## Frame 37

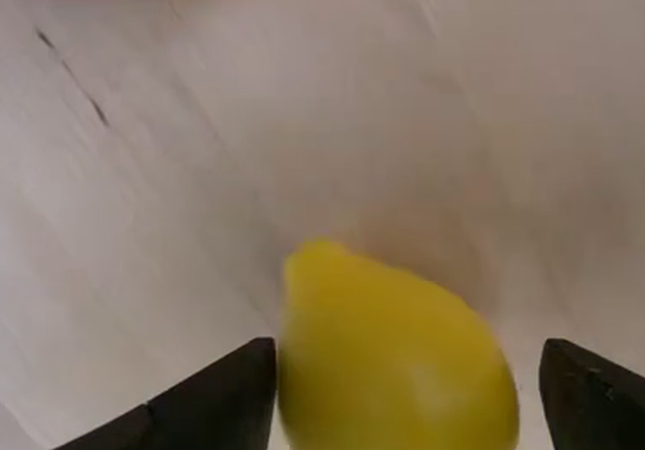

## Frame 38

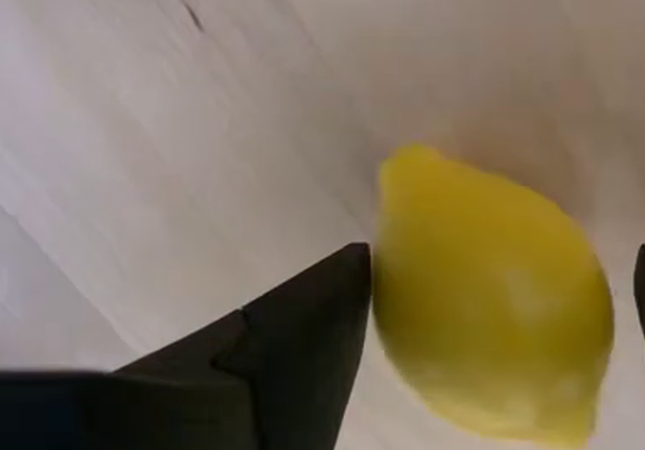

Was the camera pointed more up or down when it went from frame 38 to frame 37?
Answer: up
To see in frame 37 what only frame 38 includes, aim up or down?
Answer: down
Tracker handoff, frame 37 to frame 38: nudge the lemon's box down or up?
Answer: up
